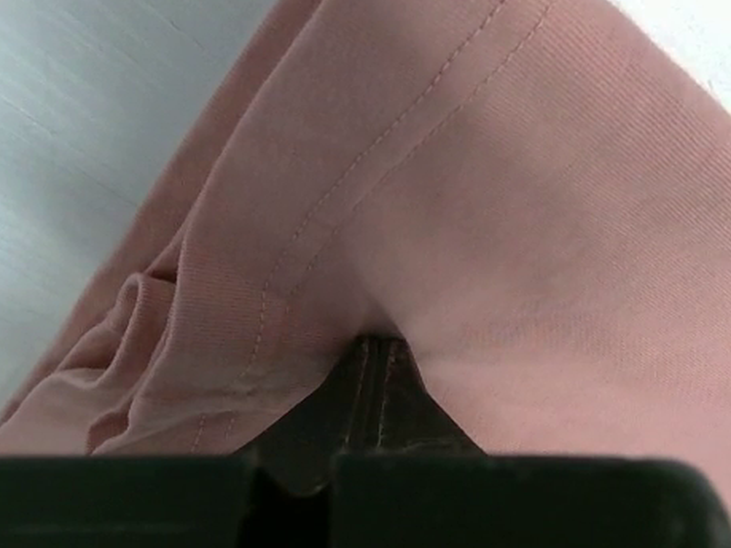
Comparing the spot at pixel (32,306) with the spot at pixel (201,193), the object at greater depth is the spot at pixel (32,306).
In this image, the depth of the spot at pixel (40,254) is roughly 13.0 centimeters.
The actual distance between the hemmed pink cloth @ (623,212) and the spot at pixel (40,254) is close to 11.6 centimeters.
